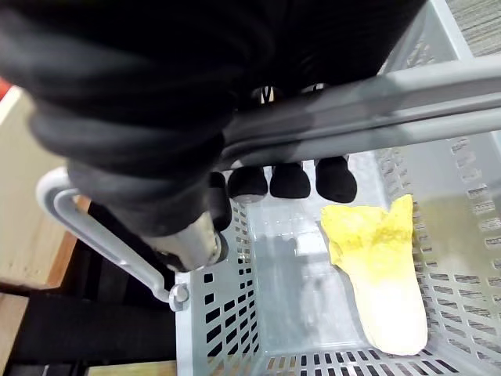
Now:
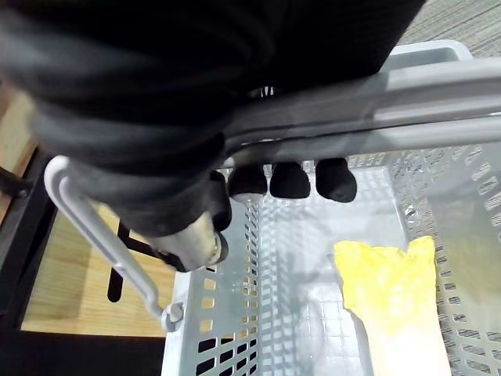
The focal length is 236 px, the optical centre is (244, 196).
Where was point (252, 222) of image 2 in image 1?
hidden
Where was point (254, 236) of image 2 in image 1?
hidden
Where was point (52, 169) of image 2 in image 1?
on the gripper
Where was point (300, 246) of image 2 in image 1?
[376, 201]
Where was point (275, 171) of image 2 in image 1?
on the gripper
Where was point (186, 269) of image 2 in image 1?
on the gripper
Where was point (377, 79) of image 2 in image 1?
on the gripper
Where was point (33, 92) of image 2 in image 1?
on the gripper
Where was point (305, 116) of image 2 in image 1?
moved
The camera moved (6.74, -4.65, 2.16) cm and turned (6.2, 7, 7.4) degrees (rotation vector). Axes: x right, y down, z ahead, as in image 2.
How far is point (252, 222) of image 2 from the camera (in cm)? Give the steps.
Same point in image 1: hidden, so can't triangulate
Depth ≈ 33.0 cm
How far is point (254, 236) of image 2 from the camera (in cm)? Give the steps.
Same point in image 1: hidden, so can't triangulate
Depth ≈ 33.1 cm
